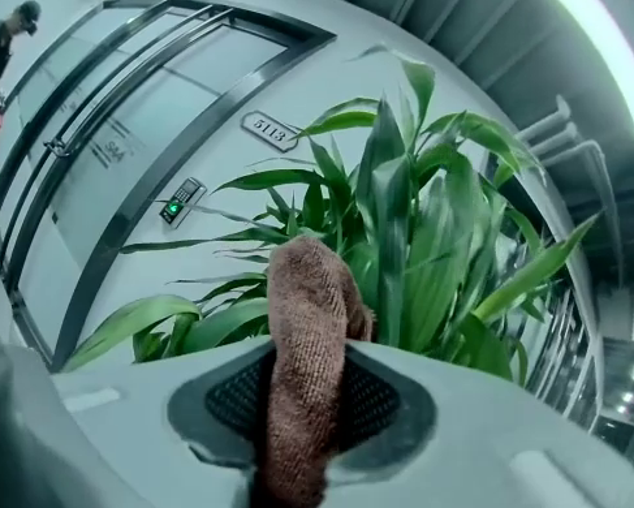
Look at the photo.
The distance from the camera to the spot at pixel 397,136 exceeds that to the cloth near 306,309 by 8.6 centimetres.
Going straight from the cloth near 306,309 to the spot at pixel 310,313 covers 0.2 centimetres.
Along the optical axis, the spot at pixel 162,93 is offset behind the spot at pixel 310,313 by 59.1 centimetres.
The scene depth at the spot at pixel 202,74 is 70.7 centimetres.
The depth of the spot at pixel 324,310 is 8.0 centimetres.
From the viewpoint of this photo, the spot at pixel 293,300 is 8.3 centimetres away.
